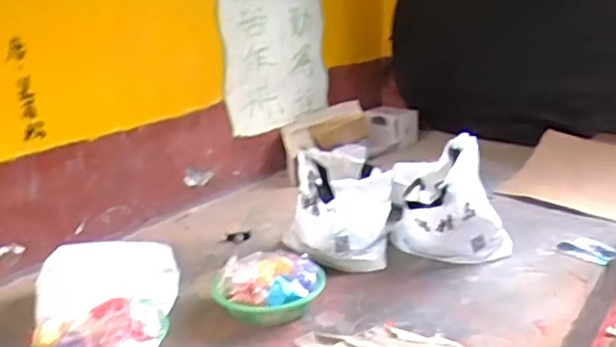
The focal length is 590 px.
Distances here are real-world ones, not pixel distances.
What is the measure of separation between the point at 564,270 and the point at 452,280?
27.7 centimetres

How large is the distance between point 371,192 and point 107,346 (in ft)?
2.693

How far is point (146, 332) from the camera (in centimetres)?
107.4

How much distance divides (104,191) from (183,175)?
1.098 ft

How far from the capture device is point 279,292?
1.213 meters

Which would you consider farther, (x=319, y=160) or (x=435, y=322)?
(x=319, y=160)

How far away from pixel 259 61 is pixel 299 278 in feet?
3.772

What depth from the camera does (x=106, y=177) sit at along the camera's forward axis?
68.22 inches

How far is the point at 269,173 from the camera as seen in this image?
224.1 cm

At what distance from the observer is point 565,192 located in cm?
189.2

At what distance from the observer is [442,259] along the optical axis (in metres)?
1.479

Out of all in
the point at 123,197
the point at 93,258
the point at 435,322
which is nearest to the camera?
the point at 435,322

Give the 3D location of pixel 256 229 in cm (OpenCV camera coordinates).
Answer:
(-15.5, 16.9, 178.2)

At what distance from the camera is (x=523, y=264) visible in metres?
1.481

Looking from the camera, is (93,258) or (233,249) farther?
(233,249)

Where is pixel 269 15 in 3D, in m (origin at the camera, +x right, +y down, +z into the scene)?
(-0.154, -0.625, 2.321)

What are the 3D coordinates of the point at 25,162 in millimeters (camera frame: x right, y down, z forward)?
(-731, -29, 1519)

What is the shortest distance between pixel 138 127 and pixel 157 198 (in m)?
0.237

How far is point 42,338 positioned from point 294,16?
1.716 m

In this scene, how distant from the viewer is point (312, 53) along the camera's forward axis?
7.963 ft

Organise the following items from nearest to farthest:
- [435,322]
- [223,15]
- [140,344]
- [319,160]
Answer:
[140,344]
[435,322]
[319,160]
[223,15]

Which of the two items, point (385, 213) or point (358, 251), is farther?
point (385, 213)

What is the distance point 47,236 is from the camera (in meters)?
1.567
